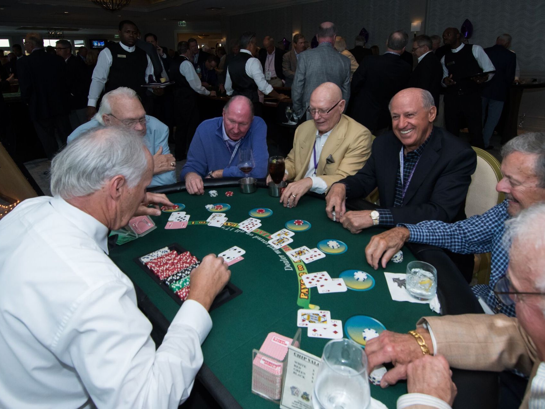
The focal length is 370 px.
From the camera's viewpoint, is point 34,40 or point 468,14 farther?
point 468,14

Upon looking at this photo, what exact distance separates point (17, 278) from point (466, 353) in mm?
1202

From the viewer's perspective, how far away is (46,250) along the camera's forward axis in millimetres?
915

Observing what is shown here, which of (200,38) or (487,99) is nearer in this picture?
(487,99)

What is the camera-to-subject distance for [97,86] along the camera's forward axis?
4629 mm

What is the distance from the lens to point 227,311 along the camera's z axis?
1211 mm

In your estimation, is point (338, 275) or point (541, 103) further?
point (541, 103)

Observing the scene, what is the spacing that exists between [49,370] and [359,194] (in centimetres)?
184

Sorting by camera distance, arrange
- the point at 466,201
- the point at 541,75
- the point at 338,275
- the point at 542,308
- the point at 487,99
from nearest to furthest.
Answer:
the point at 542,308, the point at 338,275, the point at 466,201, the point at 487,99, the point at 541,75

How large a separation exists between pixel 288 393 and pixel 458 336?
53cm

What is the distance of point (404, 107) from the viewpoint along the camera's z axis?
213 cm

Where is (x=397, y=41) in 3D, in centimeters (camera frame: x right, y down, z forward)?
(153, -200, 457)

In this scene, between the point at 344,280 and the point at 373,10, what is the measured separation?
993cm

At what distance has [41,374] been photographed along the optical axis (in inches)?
35.8

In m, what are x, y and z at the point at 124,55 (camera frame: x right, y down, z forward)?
(-1.92, -1.94, 4.72)

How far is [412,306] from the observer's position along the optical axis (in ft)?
4.01

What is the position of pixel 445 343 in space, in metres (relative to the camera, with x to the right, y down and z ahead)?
(0.48, 0.39, 1.04)

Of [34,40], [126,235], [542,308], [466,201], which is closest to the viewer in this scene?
[542,308]

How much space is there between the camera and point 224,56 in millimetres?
9630

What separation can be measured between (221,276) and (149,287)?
1.00 ft

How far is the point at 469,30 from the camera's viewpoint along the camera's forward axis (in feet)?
25.5

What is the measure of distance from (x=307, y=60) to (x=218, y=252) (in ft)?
11.7

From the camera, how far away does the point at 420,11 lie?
28.0 ft
